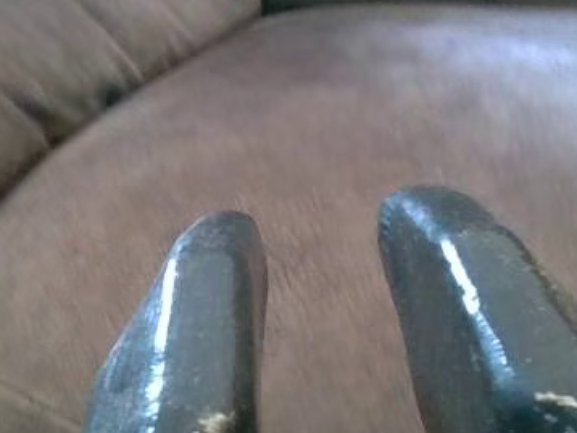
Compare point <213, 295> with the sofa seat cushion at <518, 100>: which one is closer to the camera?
point <213, 295>

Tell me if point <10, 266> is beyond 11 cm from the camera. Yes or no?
yes

